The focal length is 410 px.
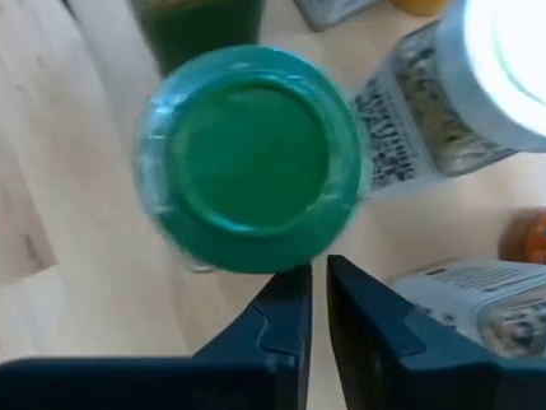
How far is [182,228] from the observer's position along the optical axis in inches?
3.07

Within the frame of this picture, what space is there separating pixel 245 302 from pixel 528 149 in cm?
13.0

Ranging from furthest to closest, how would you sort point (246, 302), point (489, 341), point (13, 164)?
point (13, 164) → point (246, 302) → point (489, 341)

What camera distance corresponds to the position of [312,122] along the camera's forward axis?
77 millimetres

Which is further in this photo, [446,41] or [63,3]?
[63,3]

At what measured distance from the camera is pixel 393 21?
7.76 inches

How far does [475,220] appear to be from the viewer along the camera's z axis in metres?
0.193

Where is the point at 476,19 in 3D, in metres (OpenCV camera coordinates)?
(0.042, -0.039, 0.084)

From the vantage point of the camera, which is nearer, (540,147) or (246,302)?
(540,147)

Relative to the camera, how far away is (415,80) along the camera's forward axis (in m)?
0.107

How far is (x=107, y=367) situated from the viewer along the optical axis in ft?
0.115

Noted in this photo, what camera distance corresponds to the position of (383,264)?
0.187 meters

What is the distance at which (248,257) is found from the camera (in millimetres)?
79

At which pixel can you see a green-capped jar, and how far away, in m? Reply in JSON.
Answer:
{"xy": [247, 161], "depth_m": 0.076}

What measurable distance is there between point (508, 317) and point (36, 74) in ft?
0.795

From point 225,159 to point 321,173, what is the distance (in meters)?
0.018

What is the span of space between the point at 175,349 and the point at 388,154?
15.2 centimetres

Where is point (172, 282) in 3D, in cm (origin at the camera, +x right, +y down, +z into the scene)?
(-5.3, 4.1, 22.0)
